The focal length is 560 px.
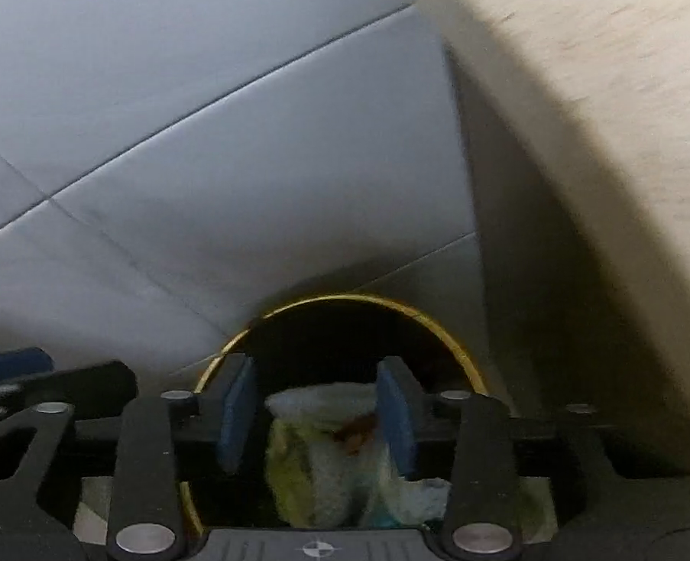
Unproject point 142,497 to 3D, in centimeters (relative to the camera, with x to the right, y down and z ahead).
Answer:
(-2.5, 2.8, 6.4)

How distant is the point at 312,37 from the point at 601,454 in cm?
23.5

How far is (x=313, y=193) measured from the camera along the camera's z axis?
35.5cm

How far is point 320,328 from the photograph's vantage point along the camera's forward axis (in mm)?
456

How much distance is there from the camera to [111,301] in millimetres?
378

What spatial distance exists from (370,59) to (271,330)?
0.773 ft

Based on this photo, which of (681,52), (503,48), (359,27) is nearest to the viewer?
(681,52)

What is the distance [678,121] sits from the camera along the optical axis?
112 mm

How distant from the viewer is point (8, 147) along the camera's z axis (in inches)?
9.51

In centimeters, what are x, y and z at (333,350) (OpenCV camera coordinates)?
(-1.0, 6.0, 48.5)

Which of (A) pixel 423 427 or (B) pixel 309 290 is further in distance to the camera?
(B) pixel 309 290

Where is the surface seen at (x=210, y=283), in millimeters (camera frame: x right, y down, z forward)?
(-96, 3, 402)

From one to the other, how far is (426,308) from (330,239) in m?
0.185

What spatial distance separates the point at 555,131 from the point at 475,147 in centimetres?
22.0

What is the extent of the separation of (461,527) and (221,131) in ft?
0.857

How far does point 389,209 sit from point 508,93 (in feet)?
0.796

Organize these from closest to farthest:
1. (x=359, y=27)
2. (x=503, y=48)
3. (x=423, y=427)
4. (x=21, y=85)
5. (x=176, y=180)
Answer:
(x=423, y=427)
(x=503, y=48)
(x=21, y=85)
(x=359, y=27)
(x=176, y=180)

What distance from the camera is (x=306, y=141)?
1.032ft

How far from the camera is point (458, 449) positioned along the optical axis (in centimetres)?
8.1

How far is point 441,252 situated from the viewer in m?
0.473

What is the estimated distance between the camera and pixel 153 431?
0.282 ft

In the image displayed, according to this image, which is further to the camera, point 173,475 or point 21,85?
point 21,85
